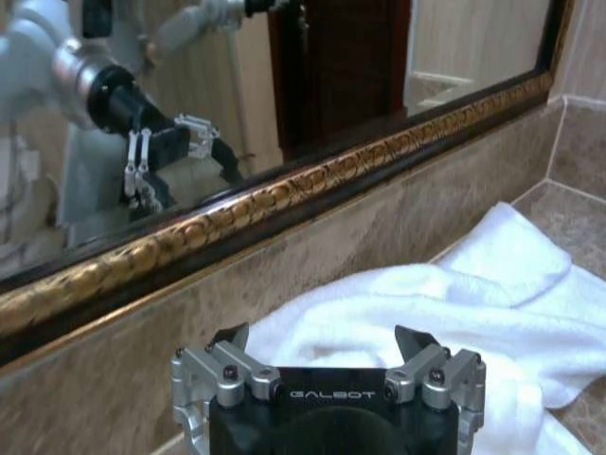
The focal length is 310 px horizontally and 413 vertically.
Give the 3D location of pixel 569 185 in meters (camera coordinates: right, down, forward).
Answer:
(0.489, -0.063, 0.572)

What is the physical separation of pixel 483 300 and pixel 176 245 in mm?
336

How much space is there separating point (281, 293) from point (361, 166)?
129 millimetres

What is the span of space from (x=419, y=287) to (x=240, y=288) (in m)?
0.196

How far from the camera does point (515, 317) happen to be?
0.318m

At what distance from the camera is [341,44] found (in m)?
1.049

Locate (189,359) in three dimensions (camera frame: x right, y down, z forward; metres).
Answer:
(-0.056, 0.046, 0.146)

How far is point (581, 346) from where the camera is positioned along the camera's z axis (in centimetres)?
31.5

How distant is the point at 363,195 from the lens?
1.150 ft

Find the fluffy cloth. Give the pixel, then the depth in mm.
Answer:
(445,312), 320 mm

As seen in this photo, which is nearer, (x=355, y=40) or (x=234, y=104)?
(x=355, y=40)

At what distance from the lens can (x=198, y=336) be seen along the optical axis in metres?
0.278

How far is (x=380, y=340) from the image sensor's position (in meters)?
0.297

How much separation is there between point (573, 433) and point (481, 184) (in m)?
0.270

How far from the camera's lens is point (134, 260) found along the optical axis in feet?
0.745

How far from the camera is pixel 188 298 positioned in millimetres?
265

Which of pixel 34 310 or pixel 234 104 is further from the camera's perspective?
pixel 234 104

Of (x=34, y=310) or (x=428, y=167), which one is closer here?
(x=34, y=310)
